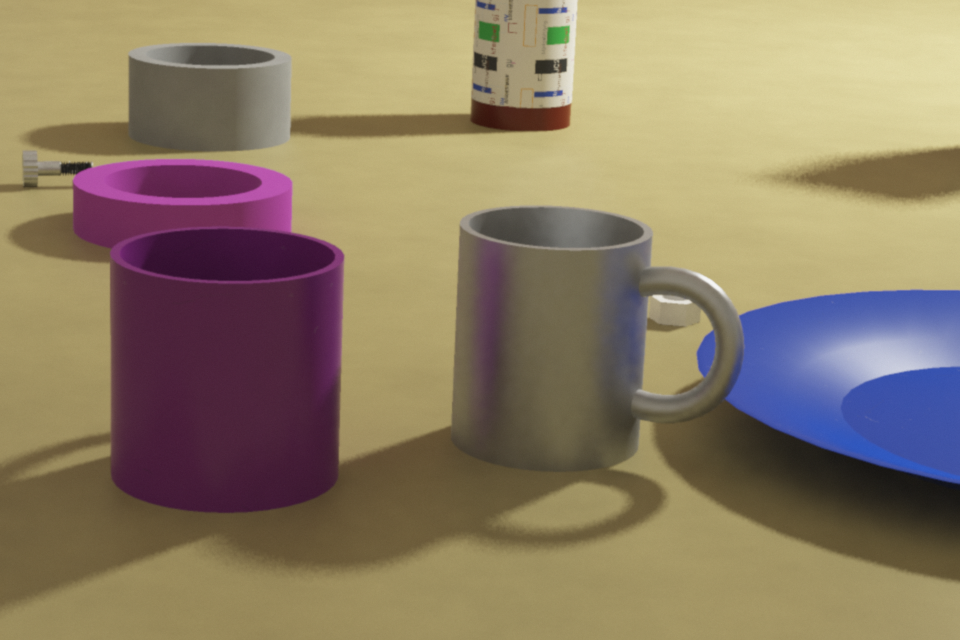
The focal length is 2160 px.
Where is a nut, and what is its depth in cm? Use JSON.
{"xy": [673, 311], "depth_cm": 92.0}
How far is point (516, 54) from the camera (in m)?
1.326
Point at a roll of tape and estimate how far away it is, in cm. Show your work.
Location: (209, 96)
Endpoints: (129, 97), (290, 97)
Apparent size = 290 − 129 = 161 px
True size ≈ 9.3 cm
Depth = focal length × true size ÷ apparent size = 2160 × 9.3 ÷ 161 = 124.8 cm
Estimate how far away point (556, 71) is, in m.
1.336
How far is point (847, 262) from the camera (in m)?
1.046
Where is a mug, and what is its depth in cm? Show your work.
Location: (225, 368)
Endpoints: (110, 370), (340, 370)
Apparent size = 340 − 110 = 230 px
True size ≈ 7.4 cm
Depth = focal length × true size ÷ apparent size = 2160 × 7.4 ÷ 230 = 69.5 cm
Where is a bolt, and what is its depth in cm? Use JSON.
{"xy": [47, 168], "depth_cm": 112.4}
